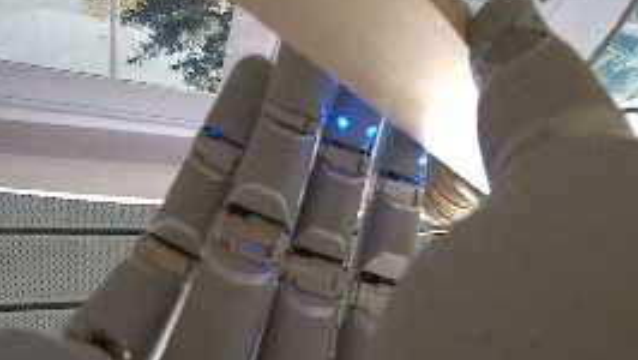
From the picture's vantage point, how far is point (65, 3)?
58.0cm

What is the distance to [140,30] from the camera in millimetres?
615

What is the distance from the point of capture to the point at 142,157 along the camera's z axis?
0.758 meters

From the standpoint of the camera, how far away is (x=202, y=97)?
2.281ft

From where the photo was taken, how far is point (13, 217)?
4.641 ft

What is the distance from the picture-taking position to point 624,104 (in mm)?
858

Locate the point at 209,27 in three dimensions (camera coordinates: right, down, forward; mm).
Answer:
(-117, -147, 627)

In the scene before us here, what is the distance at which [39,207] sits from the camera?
4.761 ft

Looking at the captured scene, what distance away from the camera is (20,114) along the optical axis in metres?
0.672

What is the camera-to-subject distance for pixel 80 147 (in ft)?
2.385
